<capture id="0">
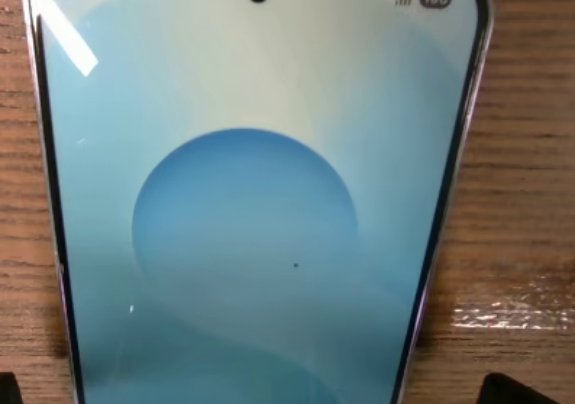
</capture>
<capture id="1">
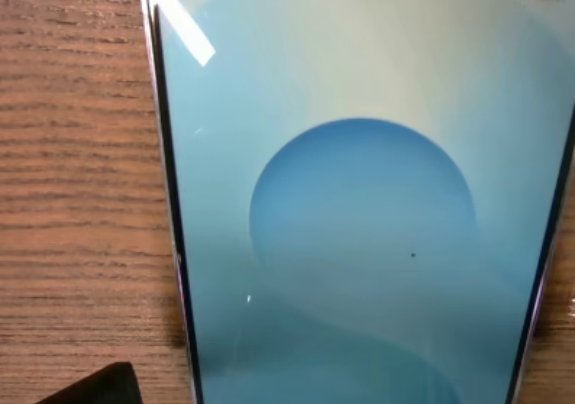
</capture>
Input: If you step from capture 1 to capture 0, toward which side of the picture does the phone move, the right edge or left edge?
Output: Left edge.
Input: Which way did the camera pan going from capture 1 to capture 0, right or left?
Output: Right.
